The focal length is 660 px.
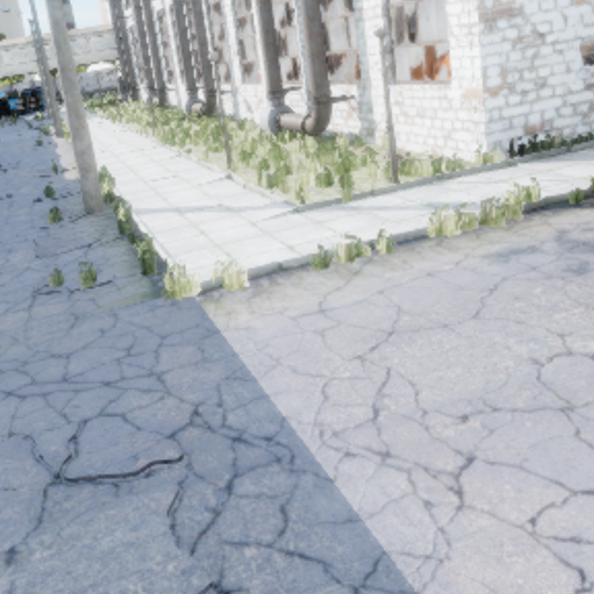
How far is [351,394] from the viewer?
6.76m

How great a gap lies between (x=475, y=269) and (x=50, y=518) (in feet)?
21.1

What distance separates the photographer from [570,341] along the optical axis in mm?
7358

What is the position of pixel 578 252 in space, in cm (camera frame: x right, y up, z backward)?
(374, 69, -968)

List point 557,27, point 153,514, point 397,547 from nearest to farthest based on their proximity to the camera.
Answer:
point 397,547
point 153,514
point 557,27

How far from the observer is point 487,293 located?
342 inches

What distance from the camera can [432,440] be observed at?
5.97 m

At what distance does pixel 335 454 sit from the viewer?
19.3 ft

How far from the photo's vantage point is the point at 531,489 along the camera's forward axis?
533cm

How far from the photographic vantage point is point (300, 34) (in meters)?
22.7

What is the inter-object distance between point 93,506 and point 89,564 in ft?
2.26

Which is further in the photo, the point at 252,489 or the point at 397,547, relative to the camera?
the point at 252,489

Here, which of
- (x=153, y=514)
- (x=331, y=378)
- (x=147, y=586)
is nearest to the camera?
(x=147, y=586)

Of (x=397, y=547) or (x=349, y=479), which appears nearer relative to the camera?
(x=397, y=547)

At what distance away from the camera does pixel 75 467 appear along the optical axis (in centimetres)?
595

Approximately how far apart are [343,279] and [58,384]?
424 centimetres

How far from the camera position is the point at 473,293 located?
8744 mm

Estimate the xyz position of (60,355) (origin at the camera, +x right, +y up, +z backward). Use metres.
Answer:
(-3.05, -0.73, -8.26)

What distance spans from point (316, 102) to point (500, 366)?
14664 millimetres

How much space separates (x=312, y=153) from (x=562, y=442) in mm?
13675

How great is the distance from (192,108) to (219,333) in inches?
1148

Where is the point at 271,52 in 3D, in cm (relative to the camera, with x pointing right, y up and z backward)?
(-97, 882, -2285)

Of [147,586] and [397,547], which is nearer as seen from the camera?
[147,586]
